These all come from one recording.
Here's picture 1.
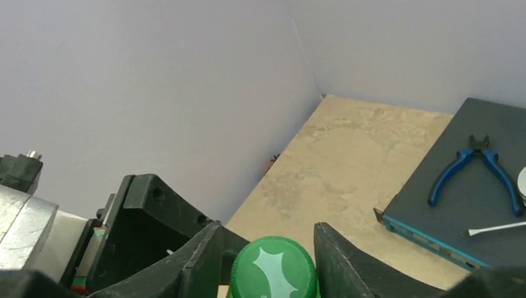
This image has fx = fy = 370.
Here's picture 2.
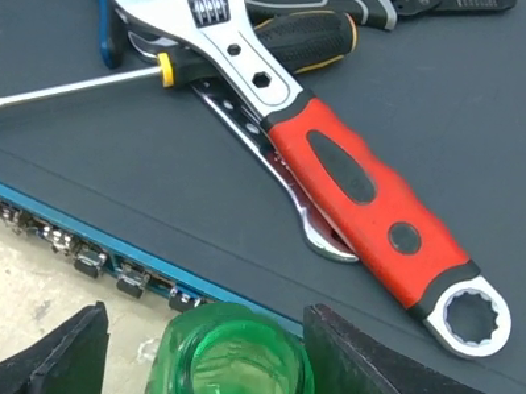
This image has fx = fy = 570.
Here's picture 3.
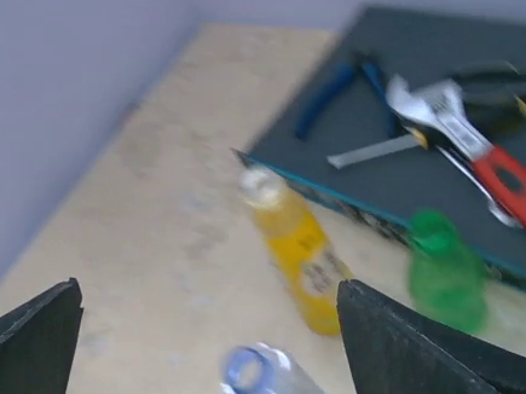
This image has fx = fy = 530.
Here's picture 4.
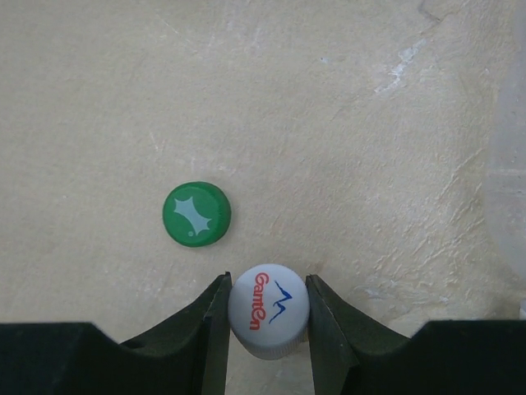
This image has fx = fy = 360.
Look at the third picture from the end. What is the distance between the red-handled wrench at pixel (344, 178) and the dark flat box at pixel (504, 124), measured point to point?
My estimate is 0.11 meters.
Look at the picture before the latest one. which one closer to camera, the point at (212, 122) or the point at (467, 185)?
The point at (467, 185) is closest.
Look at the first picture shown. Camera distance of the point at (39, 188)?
Approximately 0.53 meters.
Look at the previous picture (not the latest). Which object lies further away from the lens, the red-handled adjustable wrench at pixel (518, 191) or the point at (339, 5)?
The farther one is the point at (339, 5).
